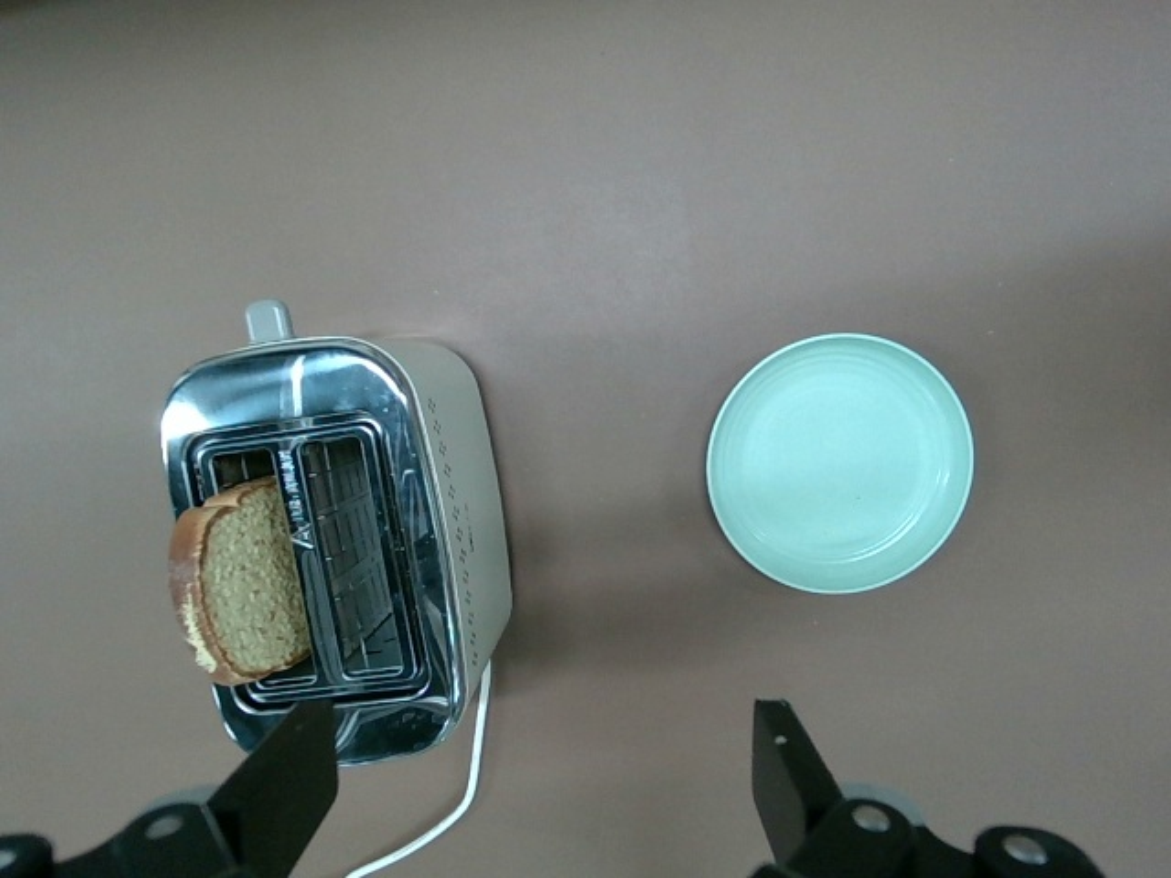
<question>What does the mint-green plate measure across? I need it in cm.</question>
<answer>about 19.9 cm</answer>
